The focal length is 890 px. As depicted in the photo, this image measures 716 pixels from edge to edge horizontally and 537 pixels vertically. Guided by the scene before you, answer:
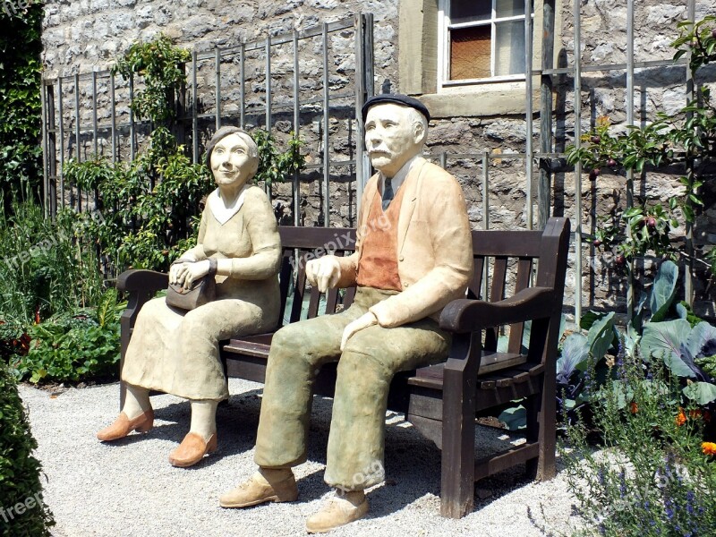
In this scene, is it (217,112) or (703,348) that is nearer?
(703,348)

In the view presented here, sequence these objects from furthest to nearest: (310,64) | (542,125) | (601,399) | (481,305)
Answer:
(310,64) → (542,125) → (601,399) → (481,305)

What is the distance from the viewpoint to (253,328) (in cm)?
414

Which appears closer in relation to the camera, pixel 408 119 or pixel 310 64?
pixel 408 119

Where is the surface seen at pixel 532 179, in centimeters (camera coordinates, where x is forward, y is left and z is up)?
(535, -106, 54)

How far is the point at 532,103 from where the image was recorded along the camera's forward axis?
521 centimetres

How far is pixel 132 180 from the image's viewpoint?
24.8ft

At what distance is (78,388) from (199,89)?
9.71 ft

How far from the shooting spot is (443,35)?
5.97 m

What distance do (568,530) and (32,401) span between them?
339cm

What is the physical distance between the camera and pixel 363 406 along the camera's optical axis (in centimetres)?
316

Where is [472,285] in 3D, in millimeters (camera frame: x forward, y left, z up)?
(3963, -511, -78)

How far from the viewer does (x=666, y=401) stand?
3145mm

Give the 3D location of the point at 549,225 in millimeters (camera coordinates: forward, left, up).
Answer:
(3633, -788, 174)

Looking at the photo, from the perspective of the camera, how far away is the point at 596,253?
516 cm

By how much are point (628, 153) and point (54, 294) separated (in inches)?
186

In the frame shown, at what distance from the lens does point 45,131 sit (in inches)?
351

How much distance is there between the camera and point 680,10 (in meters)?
4.81

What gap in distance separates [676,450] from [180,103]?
567 cm

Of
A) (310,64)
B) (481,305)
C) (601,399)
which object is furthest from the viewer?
(310,64)

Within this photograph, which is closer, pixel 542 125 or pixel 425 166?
pixel 425 166

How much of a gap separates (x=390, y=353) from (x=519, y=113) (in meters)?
2.67

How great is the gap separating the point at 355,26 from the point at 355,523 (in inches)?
144
